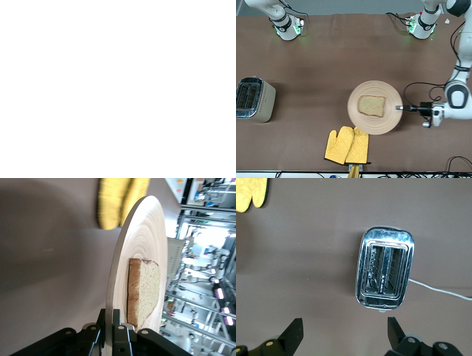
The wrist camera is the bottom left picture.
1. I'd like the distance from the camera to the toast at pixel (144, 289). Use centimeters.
25.0 centimeters
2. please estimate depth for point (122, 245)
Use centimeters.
15.4 centimeters
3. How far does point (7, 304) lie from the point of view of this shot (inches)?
8.5 inches
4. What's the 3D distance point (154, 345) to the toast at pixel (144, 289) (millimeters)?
155 millimeters
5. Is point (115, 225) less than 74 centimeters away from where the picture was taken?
yes
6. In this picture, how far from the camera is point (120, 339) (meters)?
0.098 meters
